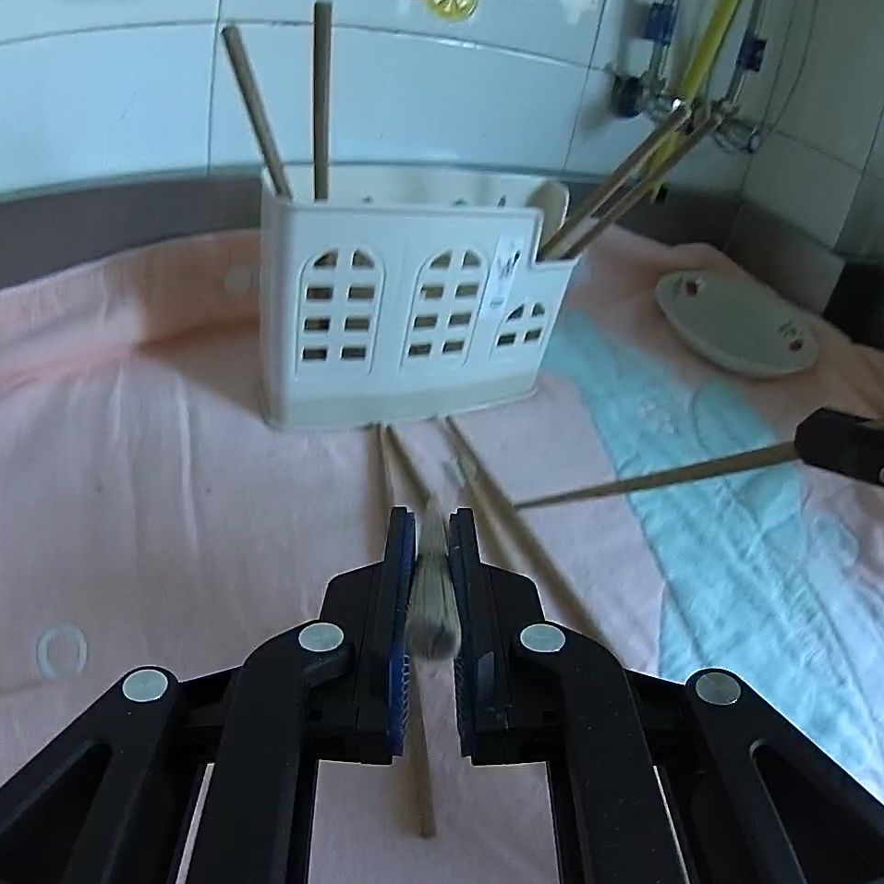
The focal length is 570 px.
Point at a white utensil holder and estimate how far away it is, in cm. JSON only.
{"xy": [414, 312], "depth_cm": 31.4}
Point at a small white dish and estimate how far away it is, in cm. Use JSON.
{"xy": [737, 331], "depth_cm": 53.7}
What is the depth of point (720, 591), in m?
0.280
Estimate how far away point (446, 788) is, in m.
0.182
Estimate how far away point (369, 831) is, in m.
0.162
